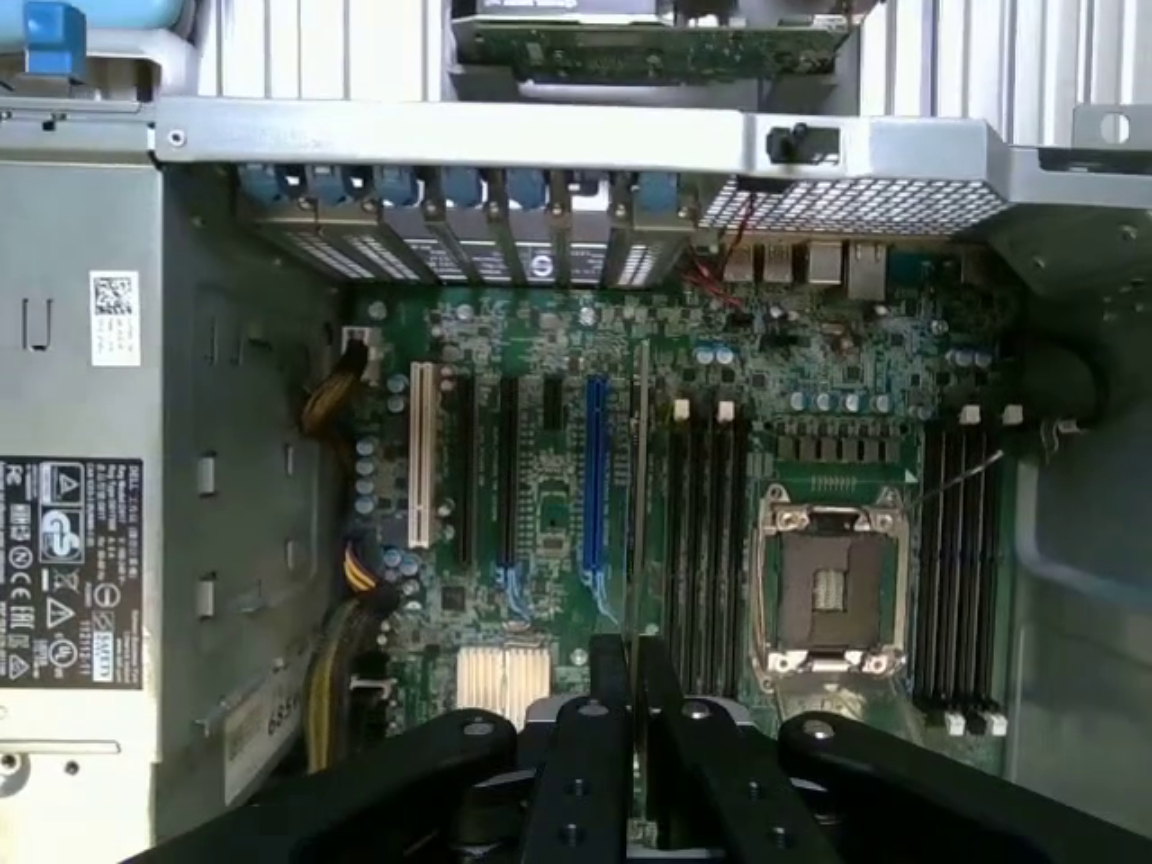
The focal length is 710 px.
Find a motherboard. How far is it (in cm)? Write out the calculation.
Pixel: (742, 468)
Edge pixels: (352, 483), (1009, 510)
Size in the image = √((1009 − 352)² + (510 − 483)²) = 658 px
True size ≈ 31.7 cm
Depth = focal length × true size ÷ size in the image = 710 × 31.7 ÷ 658 = 34.2 cm
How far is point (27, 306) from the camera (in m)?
0.190
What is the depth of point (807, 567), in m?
0.342
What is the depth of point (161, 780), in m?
0.199
